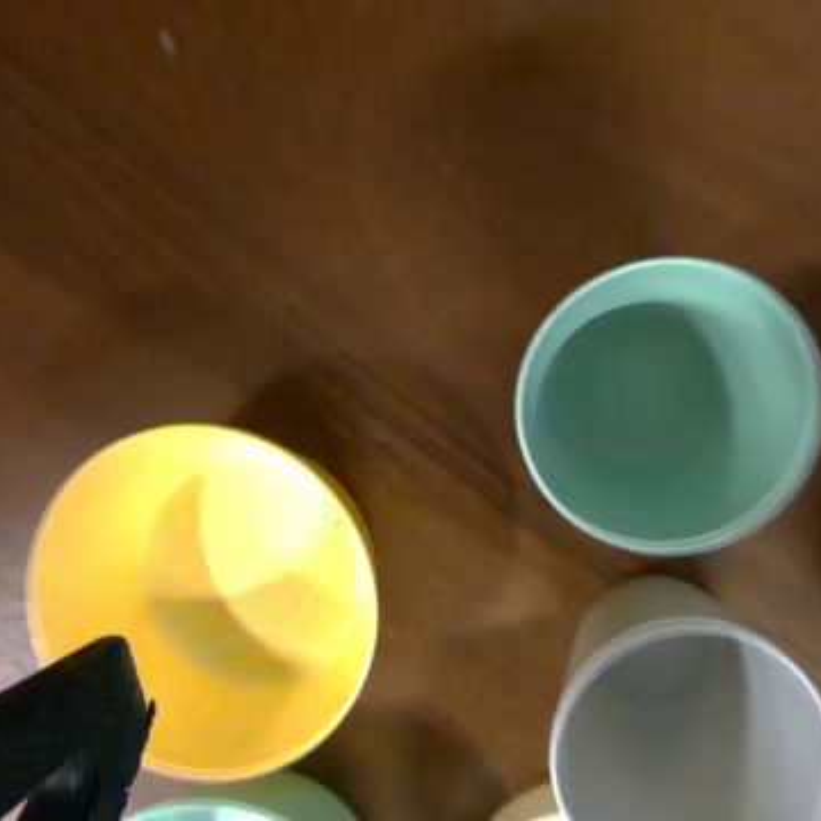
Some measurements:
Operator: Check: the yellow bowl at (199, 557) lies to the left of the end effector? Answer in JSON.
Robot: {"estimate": true}
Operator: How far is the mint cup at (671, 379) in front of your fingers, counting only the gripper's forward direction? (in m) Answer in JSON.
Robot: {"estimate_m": 0.167}
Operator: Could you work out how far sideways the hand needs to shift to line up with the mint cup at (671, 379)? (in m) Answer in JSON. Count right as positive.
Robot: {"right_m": 0.059}
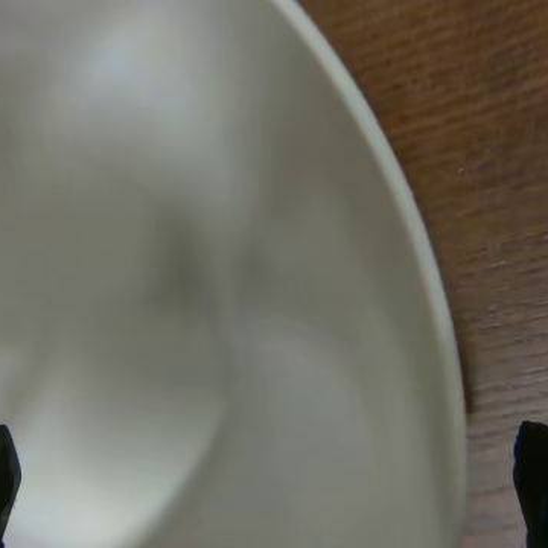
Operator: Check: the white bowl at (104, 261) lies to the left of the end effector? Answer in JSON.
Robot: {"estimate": true}
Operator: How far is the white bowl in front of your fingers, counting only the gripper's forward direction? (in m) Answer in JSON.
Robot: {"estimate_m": 0.042}
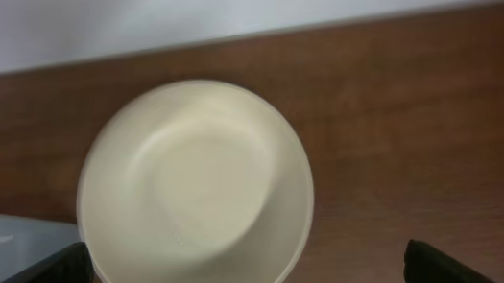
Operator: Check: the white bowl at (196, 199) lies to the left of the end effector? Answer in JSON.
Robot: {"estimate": true}
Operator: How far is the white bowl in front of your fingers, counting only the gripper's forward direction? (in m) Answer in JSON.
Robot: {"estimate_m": 0.186}
